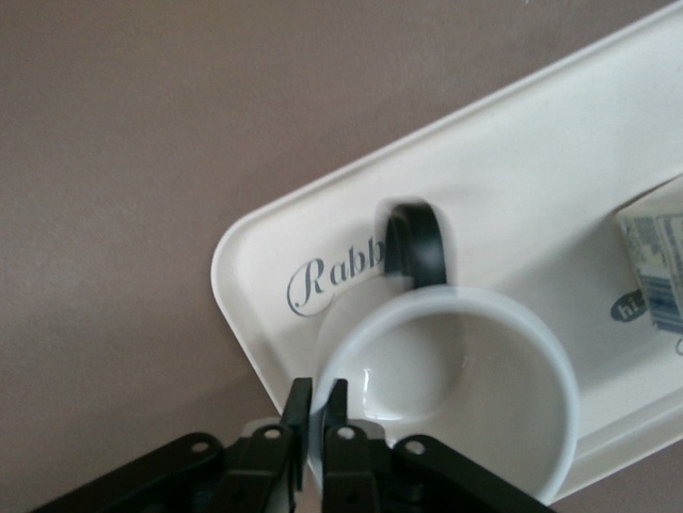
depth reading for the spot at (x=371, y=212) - 21 cm
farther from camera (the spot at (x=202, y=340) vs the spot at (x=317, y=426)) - the spot at (x=202, y=340)
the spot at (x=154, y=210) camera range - 21 cm
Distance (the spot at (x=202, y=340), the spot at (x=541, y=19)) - 24 cm
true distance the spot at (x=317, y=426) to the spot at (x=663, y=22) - 26 cm
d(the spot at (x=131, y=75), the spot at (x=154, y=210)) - 7 cm
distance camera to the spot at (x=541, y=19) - 21 cm
